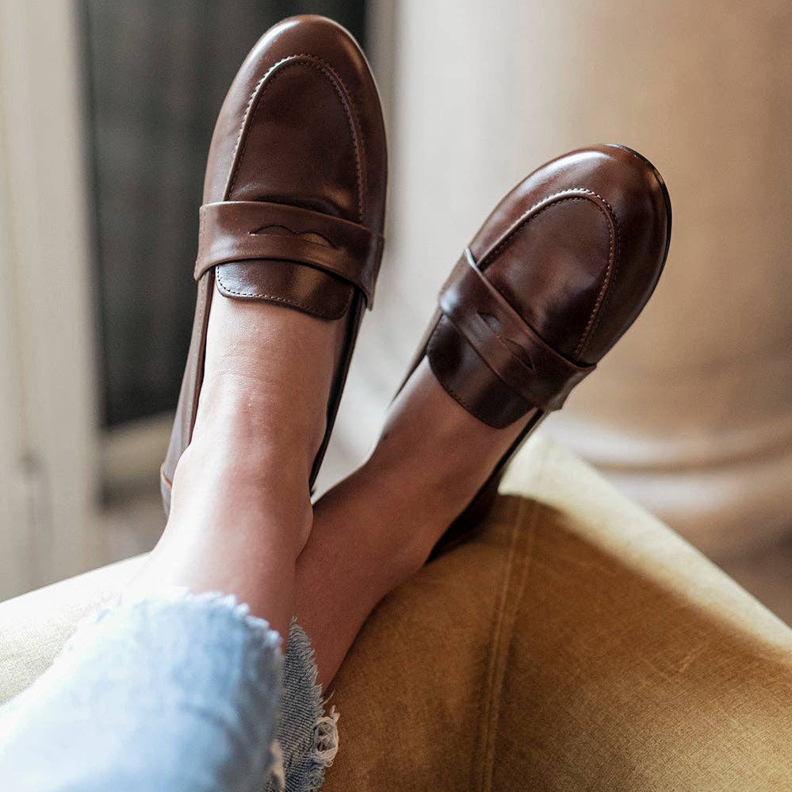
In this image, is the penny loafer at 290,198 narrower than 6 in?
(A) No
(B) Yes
(B)
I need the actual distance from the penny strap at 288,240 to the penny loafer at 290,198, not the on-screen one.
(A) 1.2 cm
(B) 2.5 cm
(B)
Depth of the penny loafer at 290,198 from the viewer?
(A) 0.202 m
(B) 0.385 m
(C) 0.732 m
(C)
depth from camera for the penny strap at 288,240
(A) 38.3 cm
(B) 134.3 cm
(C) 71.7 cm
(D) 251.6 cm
(C)
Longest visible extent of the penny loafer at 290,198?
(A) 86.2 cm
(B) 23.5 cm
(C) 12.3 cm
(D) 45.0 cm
(B)
